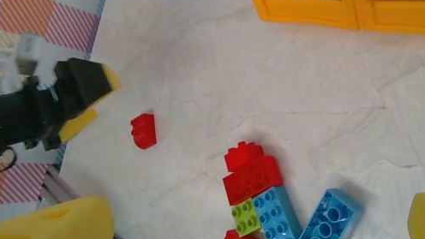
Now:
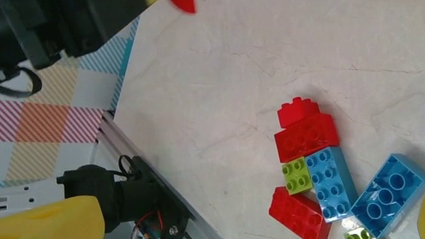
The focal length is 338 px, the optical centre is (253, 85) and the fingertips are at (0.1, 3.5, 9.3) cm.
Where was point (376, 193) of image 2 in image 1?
[317, 228]
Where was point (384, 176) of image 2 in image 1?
[322, 211]
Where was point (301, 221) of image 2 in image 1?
out of view
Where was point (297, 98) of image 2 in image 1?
[242, 142]
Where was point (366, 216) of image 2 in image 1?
out of view
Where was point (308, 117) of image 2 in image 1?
[253, 160]
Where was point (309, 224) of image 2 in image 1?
out of view
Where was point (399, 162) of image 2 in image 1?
[334, 196]
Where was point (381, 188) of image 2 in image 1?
[321, 222]
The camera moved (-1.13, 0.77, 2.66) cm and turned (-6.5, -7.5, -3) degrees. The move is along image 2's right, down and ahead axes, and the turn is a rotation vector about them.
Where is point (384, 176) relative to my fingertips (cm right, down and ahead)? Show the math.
Same point in image 1: (322, 211)
Lens distortion: small
Without the rotation = (322, 211) rotated by (6.5, 7.5, 3) degrees = (360, 177)
Parallax in x = 360 - 384 = -24 px
Pixels from centre = 360 - 253 = 107 px
Depth = (focal length * move right - pixels from centre * move ahead) / parallax = (338 * (-1.13) - 107 * 2.66) / (-24) = (-381.94 - 284.62) / (-24) = -666.56 / (-24) = 27.8 cm
Right of the camera = (x - centre x) * depth / focal length = (384 - 253) * 27.8 / 338 = 10.8 cm
Down from the camera = (y - centre y) * depth / focal length = (176 - 85) * 27.8 / 338 = 7.5 cm
Offset = (right, down, depth) - fingertips = (10.8, 7.5, 27.8) - (0.1, 3.5, 9.3) = (10.7, 4.0, 18.5) cm
Between the fingers? no
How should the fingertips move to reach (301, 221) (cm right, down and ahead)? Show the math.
Same point in image 1: out of view, so can't triangulate
Estimated depth: about 32.8 cm
Right of the camera = (x - centre x) * depth / focal length = (301 - 253) * 32.8 / 338 = 4.7 cm
Down from the camera = (y - centre y) * depth / focal length = (221 - 85) * 32.8 / 338 = 13.2 cm
Offset = (right, down, depth) - fingertips = (4.7, 13.2, 32.8) - (0.1, 3.5, 9.3) = (4.6, 9.7, 23.5) cm
Between the fingers? no
